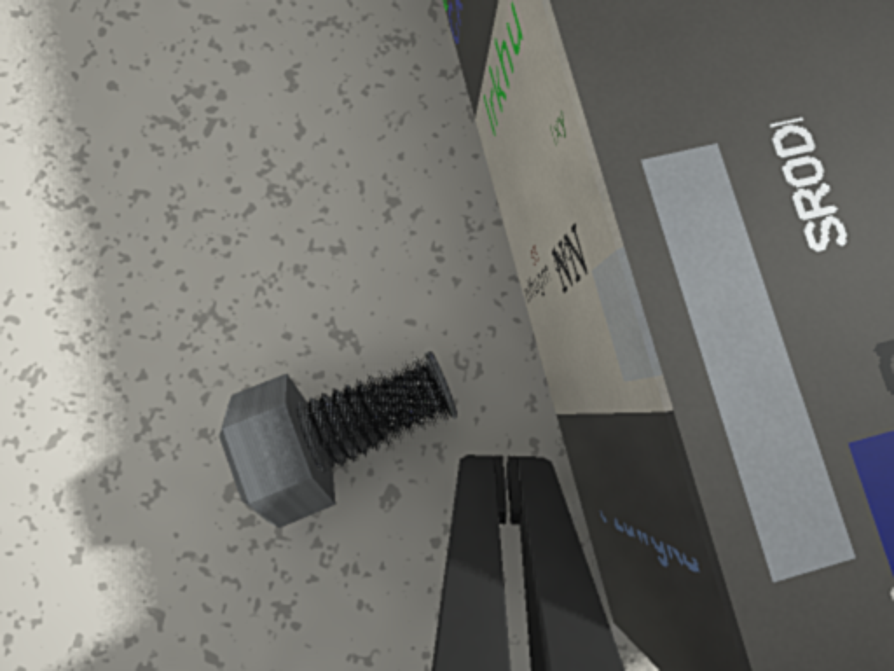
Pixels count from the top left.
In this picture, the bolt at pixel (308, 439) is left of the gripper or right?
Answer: left
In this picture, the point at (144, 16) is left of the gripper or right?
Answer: left
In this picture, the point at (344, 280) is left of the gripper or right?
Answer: left
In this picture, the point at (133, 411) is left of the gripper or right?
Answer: left
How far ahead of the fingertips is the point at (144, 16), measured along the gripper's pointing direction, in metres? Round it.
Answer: roughly 0.08 m
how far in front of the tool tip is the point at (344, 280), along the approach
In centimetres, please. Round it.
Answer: roughly 4 cm
